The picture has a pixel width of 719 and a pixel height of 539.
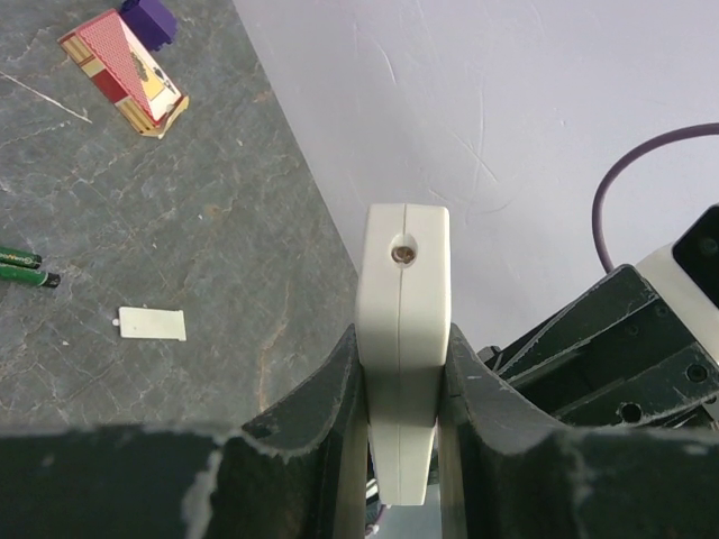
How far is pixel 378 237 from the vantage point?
109mm

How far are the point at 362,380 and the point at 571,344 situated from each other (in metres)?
0.15

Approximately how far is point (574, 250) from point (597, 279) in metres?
0.06

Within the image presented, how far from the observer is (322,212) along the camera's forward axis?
0.74 metres

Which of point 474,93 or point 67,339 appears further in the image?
point 474,93

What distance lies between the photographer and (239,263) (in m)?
0.53

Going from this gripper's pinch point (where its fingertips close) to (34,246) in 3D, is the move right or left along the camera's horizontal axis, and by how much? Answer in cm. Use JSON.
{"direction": "left", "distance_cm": 23.0}

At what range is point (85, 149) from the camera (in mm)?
407

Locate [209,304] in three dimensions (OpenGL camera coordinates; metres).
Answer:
(-0.140, -0.033, -0.473)

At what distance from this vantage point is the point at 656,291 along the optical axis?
0.22 metres

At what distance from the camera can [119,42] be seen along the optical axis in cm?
44.5

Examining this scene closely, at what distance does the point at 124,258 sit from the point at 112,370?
9.0 cm

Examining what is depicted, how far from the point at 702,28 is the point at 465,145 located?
1.087 feet

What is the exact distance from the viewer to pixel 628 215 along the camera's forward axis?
0.67 metres

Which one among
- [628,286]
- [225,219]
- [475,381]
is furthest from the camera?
[225,219]

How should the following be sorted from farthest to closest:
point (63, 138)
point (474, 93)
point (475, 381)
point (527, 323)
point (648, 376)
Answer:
point (527, 323) > point (474, 93) > point (63, 138) > point (648, 376) > point (475, 381)

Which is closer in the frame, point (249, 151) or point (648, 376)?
point (648, 376)

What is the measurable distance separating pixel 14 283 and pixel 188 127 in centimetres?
25.4

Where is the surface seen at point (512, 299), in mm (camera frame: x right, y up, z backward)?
(248, -48, -765)

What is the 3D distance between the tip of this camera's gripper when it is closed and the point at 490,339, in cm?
69.2

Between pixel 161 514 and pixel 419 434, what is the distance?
10.7cm

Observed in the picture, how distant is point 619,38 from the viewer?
600 millimetres

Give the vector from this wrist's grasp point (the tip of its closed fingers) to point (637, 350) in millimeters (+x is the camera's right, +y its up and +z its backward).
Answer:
(113, -18, -61)

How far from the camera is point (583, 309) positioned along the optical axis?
0.700 ft

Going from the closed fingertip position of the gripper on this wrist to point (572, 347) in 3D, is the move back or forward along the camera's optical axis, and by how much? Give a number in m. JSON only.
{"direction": "forward", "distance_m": 0.061}

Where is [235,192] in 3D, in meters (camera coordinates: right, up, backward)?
(-0.138, 0.087, -0.564)

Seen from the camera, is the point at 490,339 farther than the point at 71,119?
Yes
